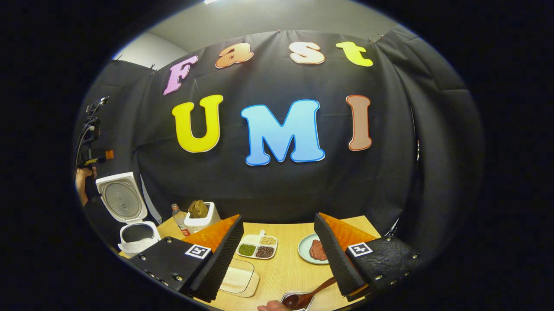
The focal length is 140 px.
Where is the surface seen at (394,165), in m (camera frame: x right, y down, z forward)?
(0.598, 0.040, 0.520)

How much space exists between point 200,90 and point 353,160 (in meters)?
0.877

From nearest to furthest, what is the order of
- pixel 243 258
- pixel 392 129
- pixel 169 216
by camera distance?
pixel 243 258 → pixel 392 129 → pixel 169 216

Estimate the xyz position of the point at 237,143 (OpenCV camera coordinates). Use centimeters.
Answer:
(-17.9, -7.7, 59.8)

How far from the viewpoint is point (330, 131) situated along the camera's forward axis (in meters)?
0.567

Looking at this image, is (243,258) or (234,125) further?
(234,125)

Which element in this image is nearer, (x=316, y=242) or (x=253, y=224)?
(x=316, y=242)

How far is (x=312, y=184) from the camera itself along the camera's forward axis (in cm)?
60.3

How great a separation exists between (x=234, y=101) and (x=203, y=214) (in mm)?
579

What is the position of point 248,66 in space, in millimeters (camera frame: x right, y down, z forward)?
(-149, -533, 547)

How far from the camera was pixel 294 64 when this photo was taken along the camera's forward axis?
1.751ft

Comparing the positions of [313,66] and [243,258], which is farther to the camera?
[313,66]

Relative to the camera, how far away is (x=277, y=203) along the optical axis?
0.622m

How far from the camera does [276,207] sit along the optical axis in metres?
0.624

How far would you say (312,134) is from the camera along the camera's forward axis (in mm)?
573

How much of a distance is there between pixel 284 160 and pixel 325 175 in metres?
0.200

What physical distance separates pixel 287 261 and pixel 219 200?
0.467 metres

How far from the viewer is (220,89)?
1.872ft

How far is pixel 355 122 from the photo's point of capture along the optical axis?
551 millimetres

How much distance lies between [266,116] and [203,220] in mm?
549

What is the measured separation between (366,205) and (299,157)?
1.636ft

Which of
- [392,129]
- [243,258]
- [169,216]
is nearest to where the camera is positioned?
[243,258]

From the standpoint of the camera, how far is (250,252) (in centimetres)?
40.4
